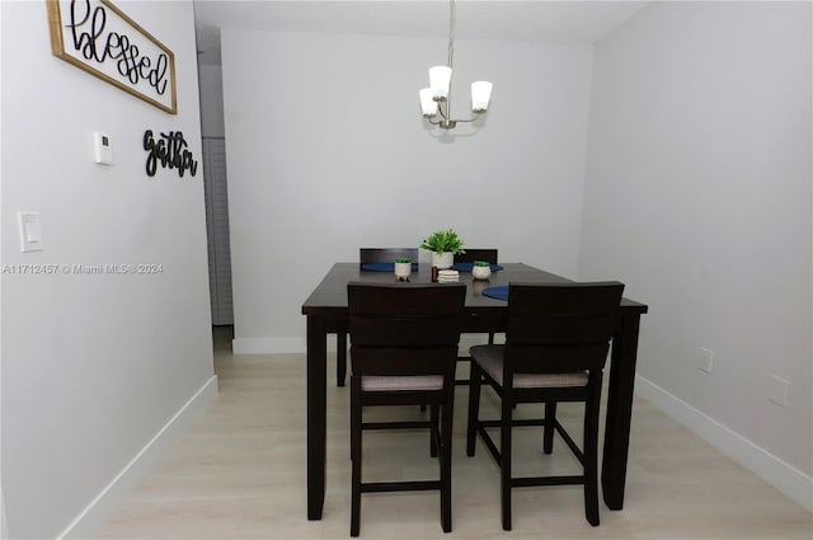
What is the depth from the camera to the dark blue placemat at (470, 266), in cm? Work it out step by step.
Opposite edges: (453, 266), (502, 267)
Actual span across the line of sight ≈ 31.6 cm
Apparent span = √((502 − 453)² + (267 − 266)²) = 49 px
Focal length ≈ 410 px
Depth = focal length × actual span / apparent span = 410 × 31.6 / 49 = 264.4 cm
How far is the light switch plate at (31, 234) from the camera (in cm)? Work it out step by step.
Opposite edges: (28, 211), (32, 251)
Actual span across the line of sight ≈ 12.5 cm
Apparent span = √((32 − 28)² + (251 − 211)²) = 40 px
Depth = focal length × actual span / apparent span = 410 × 12.5 / 40 = 128.1 cm
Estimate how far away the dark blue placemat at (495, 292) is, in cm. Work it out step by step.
Opposite edges: (482, 291), (508, 294)
Actual span across the line of sight ≈ 11.8 cm
Apparent span = √((508 − 482)² + (294 − 291)²) = 26 px
Depth = focal length × actual span / apparent span = 410 × 11.8 / 26 = 186.1 cm
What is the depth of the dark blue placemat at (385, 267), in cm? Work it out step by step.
Opposite edges: (360, 267), (418, 267)
Actual span across the line of sight ≈ 37.0 cm
Apparent span = 418 − 360 = 58 px
Depth = focal length × actual span / apparent span = 410 × 37.0 / 58 = 261.6 cm
